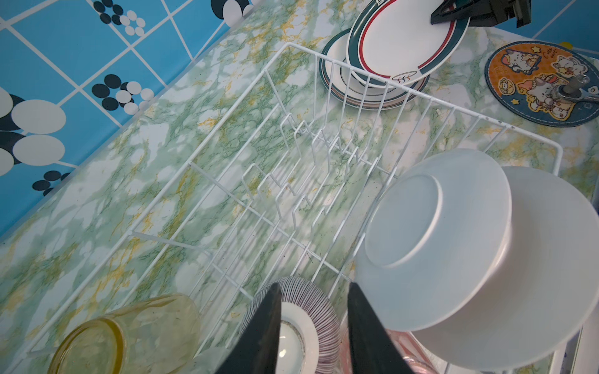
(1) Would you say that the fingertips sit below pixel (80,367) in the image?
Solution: No.
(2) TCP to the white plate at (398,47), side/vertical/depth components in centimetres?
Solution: Right by 13.9 cm, then up by 10.5 cm, then forward by 31.7 cm.
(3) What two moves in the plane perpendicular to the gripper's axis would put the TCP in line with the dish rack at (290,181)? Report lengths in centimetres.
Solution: Left by 3.2 cm, then down by 7.4 cm.
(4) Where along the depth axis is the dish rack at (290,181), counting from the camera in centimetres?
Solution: About 33.9 cm.
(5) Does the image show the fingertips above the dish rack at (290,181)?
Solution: No.
